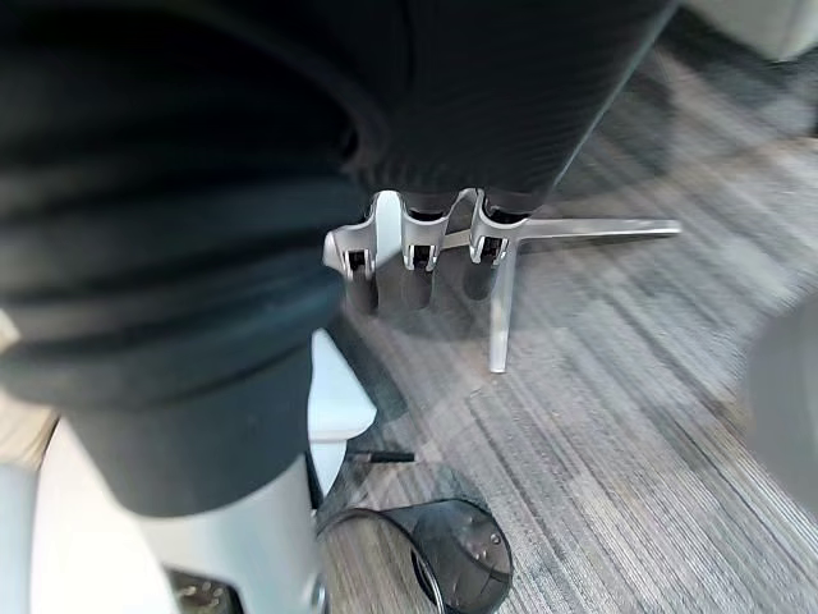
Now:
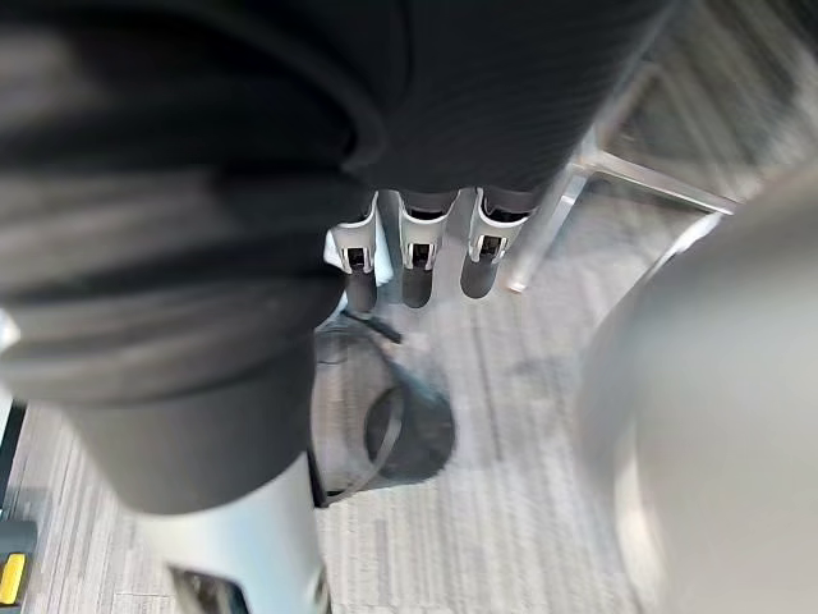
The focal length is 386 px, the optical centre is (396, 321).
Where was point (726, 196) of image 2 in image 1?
[652, 215]
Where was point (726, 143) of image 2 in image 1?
[628, 165]
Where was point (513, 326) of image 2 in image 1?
[514, 408]
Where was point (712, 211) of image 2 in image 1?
[646, 232]
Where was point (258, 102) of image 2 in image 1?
on the gripper
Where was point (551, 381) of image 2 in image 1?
[575, 455]
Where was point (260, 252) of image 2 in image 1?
on the gripper
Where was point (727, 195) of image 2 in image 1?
[653, 213]
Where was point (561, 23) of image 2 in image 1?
on the gripper
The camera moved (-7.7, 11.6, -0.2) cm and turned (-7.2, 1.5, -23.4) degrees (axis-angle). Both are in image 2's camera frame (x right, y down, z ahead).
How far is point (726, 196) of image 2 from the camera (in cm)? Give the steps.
In image 1: (652, 215)
Lens distortion: small
With the camera's turn undone = (652, 215) rotated by (7.2, -1.5, 23.4) degrees = (675, 276)
Disparity in y = 276 − 196 = 80 px
Pixels from centre = 276 − 321 = -45 px
Depth = (focal length × move down − pixels from centre × move ahead) / disparity = (386 × 11.6 − (-45) × (-0.2)) / 80 = (4477.6 − 9) / 80 = 4468.6 / 80 = 55.9 cm
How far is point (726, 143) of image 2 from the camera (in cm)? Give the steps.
In image 1: (628, 165)
Lens distortion: small
With the camera's turn undone = (628, 165) rotated by (7.2, -1.5, 23.4) degrees = (678, 219)
Disparity in y = 219 − 143 = 76 px
Pixels from centre = 219 − 321 = -102 px
Depth = (focal length × move down − pixels from centre × move ahead) / disparity = (386 × 11.6 − (-102) × (-0.2)) / 76 = (4477.6 − 20.4) / 76 = 4457.2 / 76 = 58.6 cm
